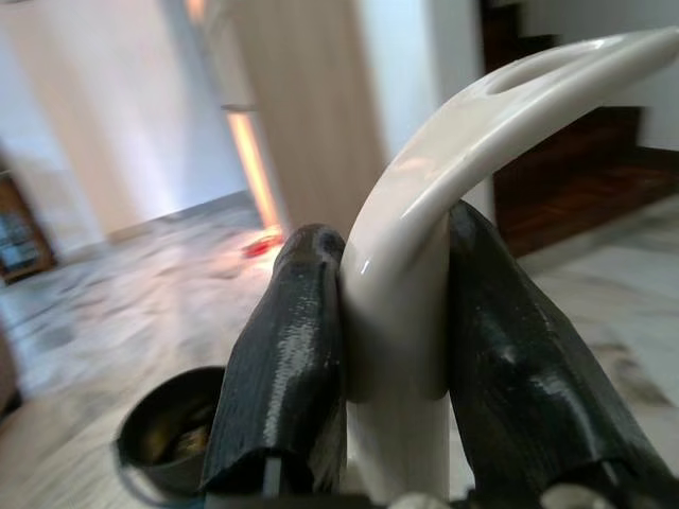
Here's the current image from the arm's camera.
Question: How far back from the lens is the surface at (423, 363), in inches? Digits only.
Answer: 2.8

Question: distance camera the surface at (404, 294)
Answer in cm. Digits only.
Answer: 6.5

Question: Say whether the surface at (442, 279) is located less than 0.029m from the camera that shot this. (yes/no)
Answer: No

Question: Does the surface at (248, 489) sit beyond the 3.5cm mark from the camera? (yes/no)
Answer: Yes

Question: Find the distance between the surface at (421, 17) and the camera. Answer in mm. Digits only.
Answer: 1039

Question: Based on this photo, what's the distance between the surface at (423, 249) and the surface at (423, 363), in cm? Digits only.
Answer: 2.1

